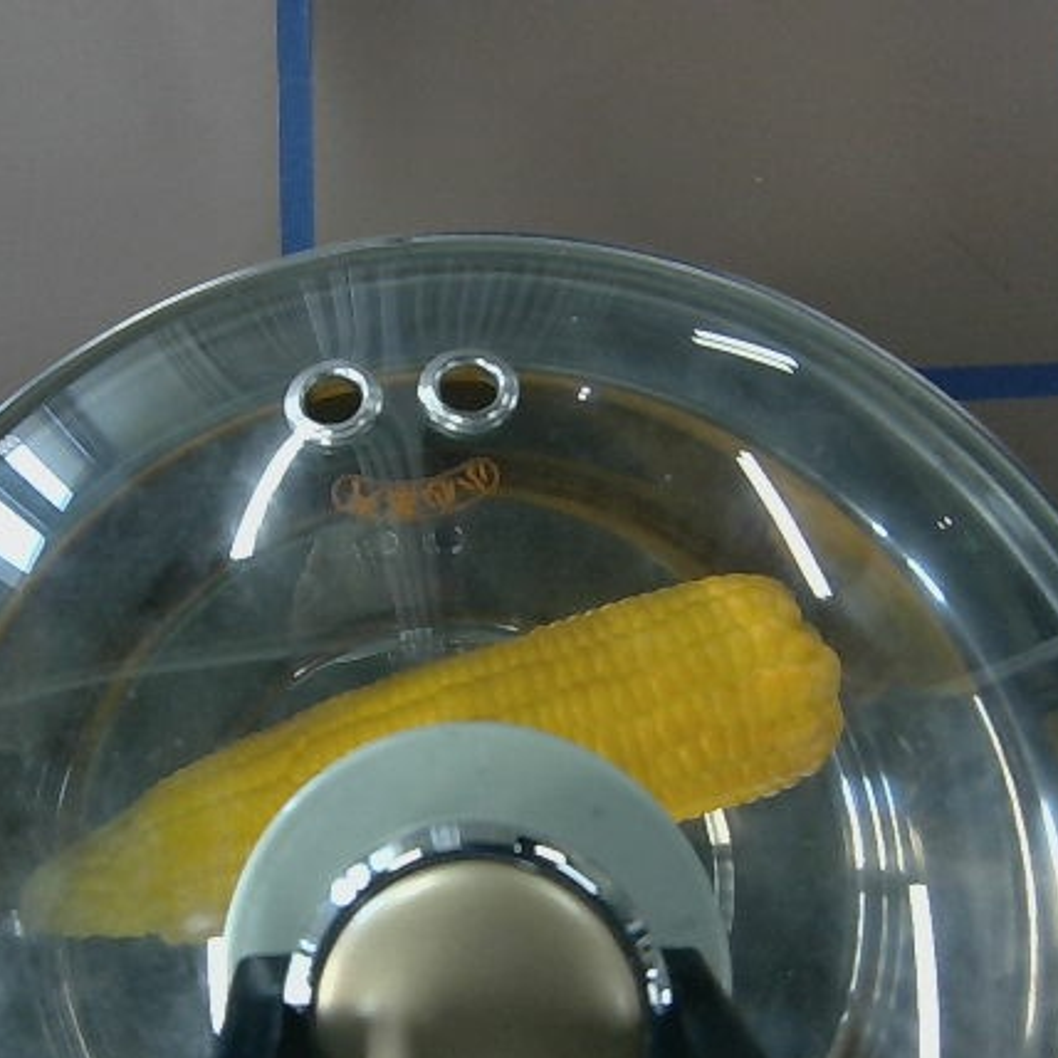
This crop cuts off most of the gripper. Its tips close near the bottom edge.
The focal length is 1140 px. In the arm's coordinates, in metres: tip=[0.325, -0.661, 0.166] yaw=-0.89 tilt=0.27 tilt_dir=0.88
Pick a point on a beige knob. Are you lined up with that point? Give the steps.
Beige knob: pixel (473, 999)
Spot straight below the gripper: (468, 1015)
Error right in the picture ~ 0.001 m
Error up in the picture ~ 0.007 m
Picture right, in the arm's axes = (cos(yaw), sin(yaw)) = (cos(-0.89), sin(-0.89)) = (0.629, -0.777)
Picture up, in the arm's axes = (-sin(yaw), cos(yaw)) = (0.777, 0.629)
Move = error right * picture right + error up * picture up = 0.001 * (0.629, -0.777) + 0.007 * (0.777, 0.629) = (0.006, 0.004) m
Goal = tip + move = (0.325, -0.661) + (0.006, 0.004) = (0.331, -0.657) m
Distance to move = sqrt(0.006**2 + 0.004**2) = 0.007 m
Lined up (within 0.02 m)? 0.007 < 0.02, so yes
